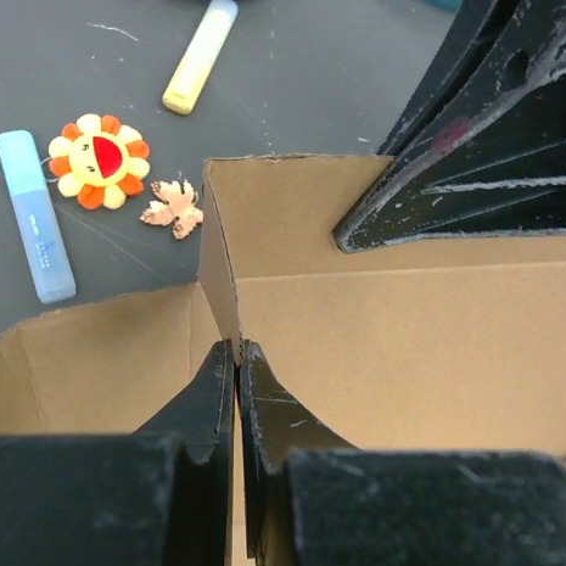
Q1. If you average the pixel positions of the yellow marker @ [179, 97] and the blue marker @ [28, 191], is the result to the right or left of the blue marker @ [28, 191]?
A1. right

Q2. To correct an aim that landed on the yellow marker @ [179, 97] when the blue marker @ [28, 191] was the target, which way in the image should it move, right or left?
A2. left

